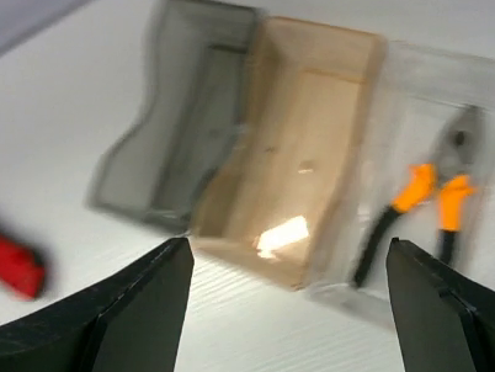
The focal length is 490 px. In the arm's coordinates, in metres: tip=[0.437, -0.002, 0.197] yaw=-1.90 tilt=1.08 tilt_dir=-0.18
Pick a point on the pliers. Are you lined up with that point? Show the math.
Pliers: pixel (445, 174)
Where the gripper would land if lowered vertically: (370, 268)
Gap right in the image ≈ 0.052 m
Gap up in the image ≈ 0.060 m
Image right, in the arm's axes = (cos(yaw), sin(yaw)) = (cos(-1.90), sin(-1.90)) = (-0.323, -0.946)
Image up, in the arm's axes = (-sin(yaw), cos(yaw)) = (0.946, -0.323)
Move = gap right · image right + gap up · image up = 0.052 · (-0.323, -0.946) + 0.060 · (0.946, -0.323) = (0.040, -0.069) m
Target = tip + move = (0.437, -0.002) + (0.040, -0.069) = (0.477, -0.071) m
Length of the move = √(0.040² + (-0.069)²) = 0.080 m
Lined up (within 0.02 m)? 0.080 ≥ 0.02, so no
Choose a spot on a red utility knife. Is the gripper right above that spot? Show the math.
Red utility knife: pixel (15, 262)
Where the gripper would land if lowered vertically: (370, 268)
Gap right in the image ≈ -0.283 m
Gap up in the image ≈ 0.007 m
Image right, in the arm's axes = (cos(yaw), sin(yaw)) = (cos(-1.90), sin(-1.90)) = (-0.323, -0.946)
Image up, in the arm's axes = (-sin(yaw), cos(yaw)) = (0.946, -0.323)
Move = gap right · image right + gap up · image up = -0.283 · (-0.323, -0.946) + 0.007 · (0.946, -0.323) = (0.098, 0.265) m
Target = tip + move = (0.437, -0.002) + (0.098, 0.265) = (0.535, 0.263) m
Length of the move = √(0.098² + 0.265²) = 0.283 m
Lined up (within 0.02 m)? 0.283 ≥ 0.02, so no
